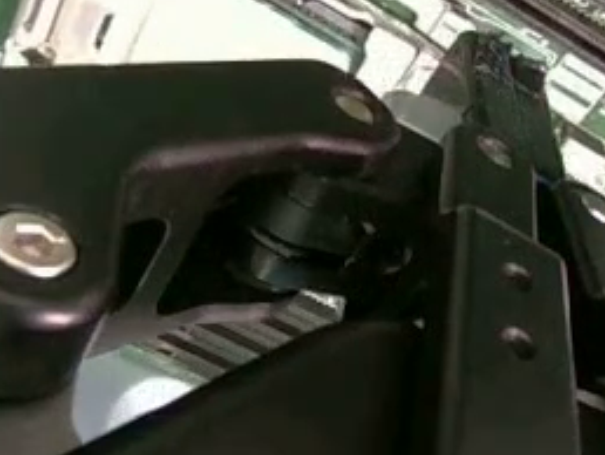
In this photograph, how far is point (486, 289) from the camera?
9.3cm

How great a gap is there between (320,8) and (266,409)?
0.393 ft

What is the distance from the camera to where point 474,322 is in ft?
0.286

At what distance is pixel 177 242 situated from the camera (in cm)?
10.4

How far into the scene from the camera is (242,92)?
0.110 metres

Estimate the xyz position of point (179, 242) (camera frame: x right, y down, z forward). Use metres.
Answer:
(-0.013, 0.002, 0.105)

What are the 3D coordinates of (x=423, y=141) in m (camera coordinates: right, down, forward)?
(0.017, -0.012, 0.132)

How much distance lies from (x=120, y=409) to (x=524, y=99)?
14.3 cm

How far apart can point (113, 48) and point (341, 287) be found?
94 millimetres

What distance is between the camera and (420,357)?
0.289 ft

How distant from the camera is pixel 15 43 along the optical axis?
0.648 ft

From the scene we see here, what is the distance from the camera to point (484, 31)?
18.1 centimetres

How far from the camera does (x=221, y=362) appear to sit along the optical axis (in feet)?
0.816

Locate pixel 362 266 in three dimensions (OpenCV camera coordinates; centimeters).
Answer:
(0.8, 0.5, 11.9)

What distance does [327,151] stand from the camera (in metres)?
0.111
